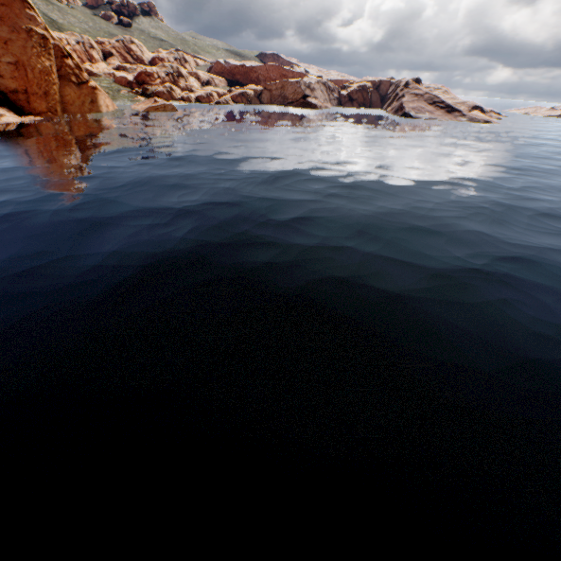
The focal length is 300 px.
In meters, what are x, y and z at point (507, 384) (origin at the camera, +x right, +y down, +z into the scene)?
(8.02, 3.67, 10.97)

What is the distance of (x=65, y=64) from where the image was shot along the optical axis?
5390 cm

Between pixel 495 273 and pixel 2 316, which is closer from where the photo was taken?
pixel 2 316

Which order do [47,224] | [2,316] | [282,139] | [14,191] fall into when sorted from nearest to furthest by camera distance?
[2,316] → [47,224] → [14,191] → [282,139]

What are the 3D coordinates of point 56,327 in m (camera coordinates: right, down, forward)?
(-8.69, 1.82, 11.54)

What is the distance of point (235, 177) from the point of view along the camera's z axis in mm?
29561

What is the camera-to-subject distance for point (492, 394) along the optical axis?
1058 centimetres

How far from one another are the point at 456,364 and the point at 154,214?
19.7 metres

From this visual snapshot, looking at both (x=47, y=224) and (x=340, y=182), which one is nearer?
(x=47, y=224)

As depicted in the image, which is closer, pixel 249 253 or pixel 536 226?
pixel 249 253

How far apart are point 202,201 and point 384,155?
30.6m

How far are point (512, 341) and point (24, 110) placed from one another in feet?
243

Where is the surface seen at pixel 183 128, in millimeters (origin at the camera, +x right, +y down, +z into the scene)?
(-16929, -26471, 51708)

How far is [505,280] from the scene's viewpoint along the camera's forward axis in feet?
55.3

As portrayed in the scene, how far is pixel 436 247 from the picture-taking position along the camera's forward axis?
19718 millimetres

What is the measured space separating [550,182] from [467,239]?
84.5ft

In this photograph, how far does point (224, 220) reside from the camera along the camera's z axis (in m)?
20.8

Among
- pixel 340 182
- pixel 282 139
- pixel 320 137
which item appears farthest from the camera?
pixel 320 137

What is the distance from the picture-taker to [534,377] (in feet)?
37.1

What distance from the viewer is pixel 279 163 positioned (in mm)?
35394

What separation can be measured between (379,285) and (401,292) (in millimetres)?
1086

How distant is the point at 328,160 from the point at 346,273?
87.3 ft

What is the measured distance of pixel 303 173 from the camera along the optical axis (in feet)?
106
